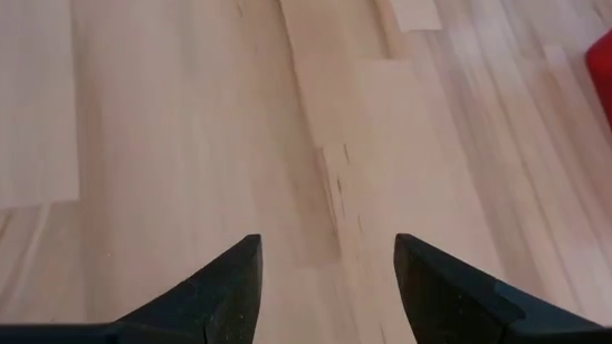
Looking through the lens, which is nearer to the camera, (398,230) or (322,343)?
(322,343)

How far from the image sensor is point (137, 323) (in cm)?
5.6

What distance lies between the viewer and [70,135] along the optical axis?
0.202m

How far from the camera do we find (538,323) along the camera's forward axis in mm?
58

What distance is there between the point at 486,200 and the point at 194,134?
0.668ft

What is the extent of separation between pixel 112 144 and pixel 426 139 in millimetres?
206

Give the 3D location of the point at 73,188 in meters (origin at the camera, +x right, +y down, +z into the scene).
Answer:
(-0.127, 0.009, 0.193)

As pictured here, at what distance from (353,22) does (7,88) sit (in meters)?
0.230

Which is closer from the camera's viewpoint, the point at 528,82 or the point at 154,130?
the point at 154,130

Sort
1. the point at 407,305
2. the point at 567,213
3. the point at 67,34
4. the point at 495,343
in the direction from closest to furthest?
the point at 495,343 < the point at 407,305 < the point at 67,34 < the point at 567,213

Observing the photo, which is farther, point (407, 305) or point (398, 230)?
point (398, 230)

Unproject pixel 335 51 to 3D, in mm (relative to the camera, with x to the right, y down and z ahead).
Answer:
(21, -87, 268)

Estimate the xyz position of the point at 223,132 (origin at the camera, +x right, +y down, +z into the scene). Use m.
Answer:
(-0.051, -0.024, 0.226)

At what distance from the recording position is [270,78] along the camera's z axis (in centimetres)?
24.7

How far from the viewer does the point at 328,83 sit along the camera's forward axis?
10.13 inches

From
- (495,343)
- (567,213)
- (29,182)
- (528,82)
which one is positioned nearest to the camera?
(495,343)

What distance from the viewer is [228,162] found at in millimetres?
220

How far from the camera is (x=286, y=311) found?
0.655ft

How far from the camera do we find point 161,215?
0.200 metres

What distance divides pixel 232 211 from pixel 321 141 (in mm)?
74

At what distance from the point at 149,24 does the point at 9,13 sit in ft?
0.259

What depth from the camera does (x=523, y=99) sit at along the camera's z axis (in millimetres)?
300

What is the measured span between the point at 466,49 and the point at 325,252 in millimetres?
210
